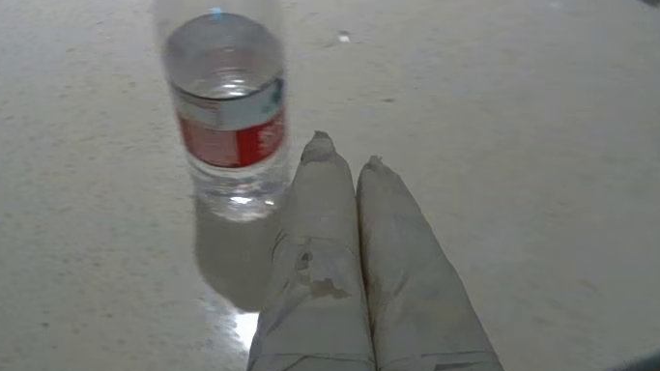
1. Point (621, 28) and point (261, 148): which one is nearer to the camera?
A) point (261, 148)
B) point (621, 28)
A)
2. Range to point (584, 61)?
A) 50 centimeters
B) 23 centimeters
A)
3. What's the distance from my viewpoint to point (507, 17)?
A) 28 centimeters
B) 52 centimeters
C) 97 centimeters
B)
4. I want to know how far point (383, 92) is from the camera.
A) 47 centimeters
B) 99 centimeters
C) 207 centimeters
A)
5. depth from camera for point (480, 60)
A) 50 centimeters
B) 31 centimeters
A)
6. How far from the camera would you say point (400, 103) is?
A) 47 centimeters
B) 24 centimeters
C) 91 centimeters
A)
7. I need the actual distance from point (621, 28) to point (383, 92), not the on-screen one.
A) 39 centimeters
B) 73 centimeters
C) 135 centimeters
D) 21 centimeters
D)
